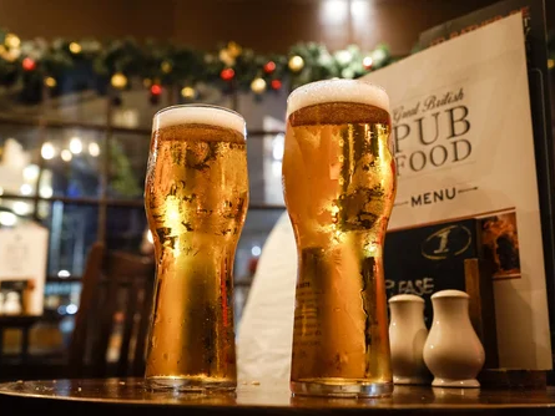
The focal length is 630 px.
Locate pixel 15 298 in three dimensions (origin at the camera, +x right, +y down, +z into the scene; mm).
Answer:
(-1527, 527, 3602)

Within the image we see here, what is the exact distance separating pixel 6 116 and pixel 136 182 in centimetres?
93

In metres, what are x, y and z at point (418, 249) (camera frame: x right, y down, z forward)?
(0.20, 0.06, 0.92)

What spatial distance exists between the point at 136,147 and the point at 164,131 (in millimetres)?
3709

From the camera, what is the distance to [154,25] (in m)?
4.41

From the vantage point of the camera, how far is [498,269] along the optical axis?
826 millimetres

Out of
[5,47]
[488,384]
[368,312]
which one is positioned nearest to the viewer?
[368,312]

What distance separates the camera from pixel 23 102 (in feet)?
13.3

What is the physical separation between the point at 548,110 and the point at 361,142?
1.23ft

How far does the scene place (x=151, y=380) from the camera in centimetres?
57

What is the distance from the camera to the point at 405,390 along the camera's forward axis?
59 centimetres

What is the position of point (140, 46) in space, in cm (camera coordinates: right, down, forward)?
(-88, -104, 400)

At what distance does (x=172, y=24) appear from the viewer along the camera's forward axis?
14.5 feet

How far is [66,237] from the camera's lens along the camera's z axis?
3.95 m

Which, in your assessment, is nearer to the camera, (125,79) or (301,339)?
(301,339)

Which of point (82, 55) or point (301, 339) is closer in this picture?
point (301, 339)

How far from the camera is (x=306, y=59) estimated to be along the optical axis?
4067 millimetres

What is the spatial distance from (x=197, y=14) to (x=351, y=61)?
47.5 inches

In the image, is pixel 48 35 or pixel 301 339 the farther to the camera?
pixel 48 35

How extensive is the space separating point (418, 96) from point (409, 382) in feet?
1.38

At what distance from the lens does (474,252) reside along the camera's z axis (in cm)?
83

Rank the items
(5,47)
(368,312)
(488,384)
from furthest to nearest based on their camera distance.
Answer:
(5,47) → (488,384) → (368,312)

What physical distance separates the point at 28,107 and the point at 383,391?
4031 millimetres
